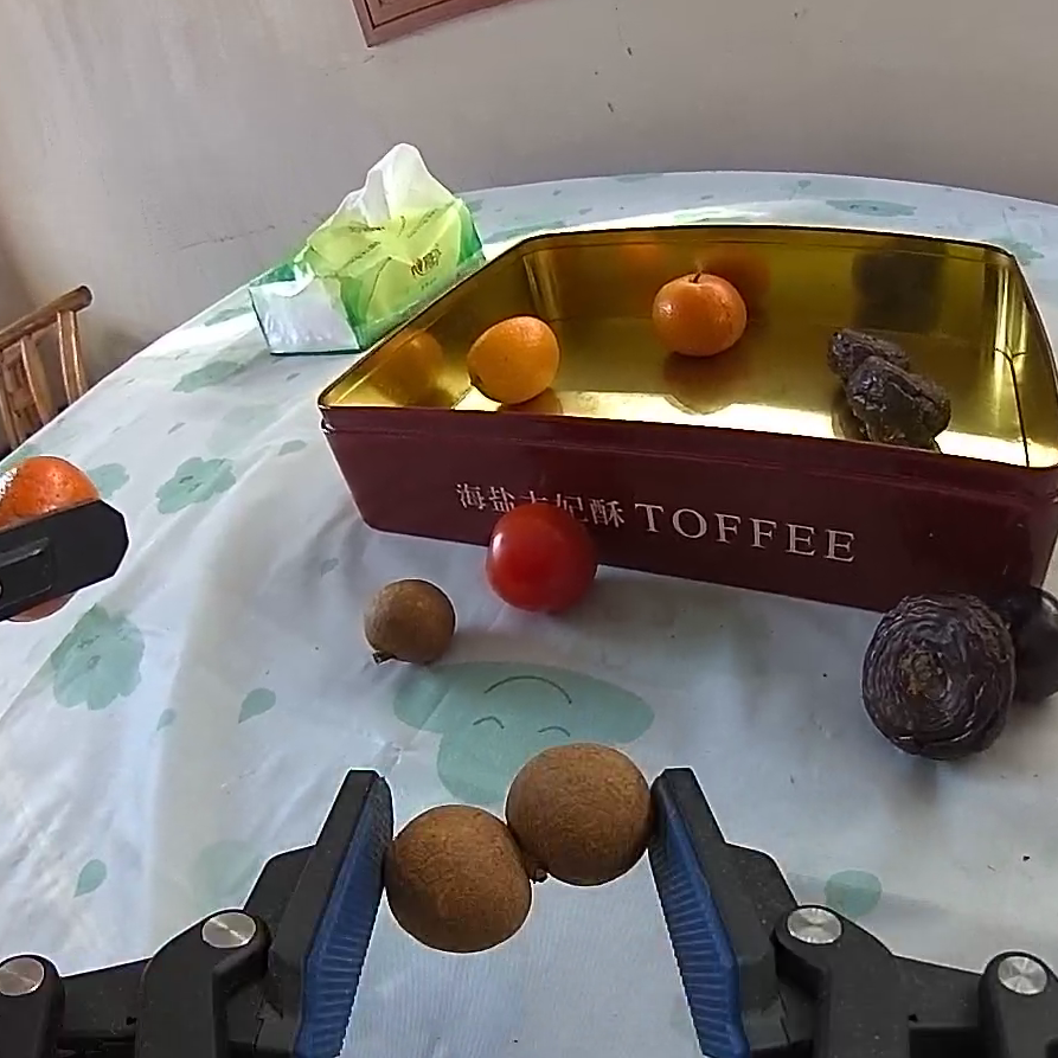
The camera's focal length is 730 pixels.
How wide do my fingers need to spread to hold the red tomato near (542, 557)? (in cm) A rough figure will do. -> Around 3 centimeters across.
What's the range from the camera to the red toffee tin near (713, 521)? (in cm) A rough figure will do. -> 19 centimeters.
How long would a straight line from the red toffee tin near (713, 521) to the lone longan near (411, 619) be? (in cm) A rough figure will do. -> Roughly 9 centimeters in a straight line.
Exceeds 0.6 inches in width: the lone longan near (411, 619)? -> Yes
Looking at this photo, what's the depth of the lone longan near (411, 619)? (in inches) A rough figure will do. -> Approximately 8 inches.
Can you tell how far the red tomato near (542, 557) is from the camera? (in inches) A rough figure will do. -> Roughly 8 inches.
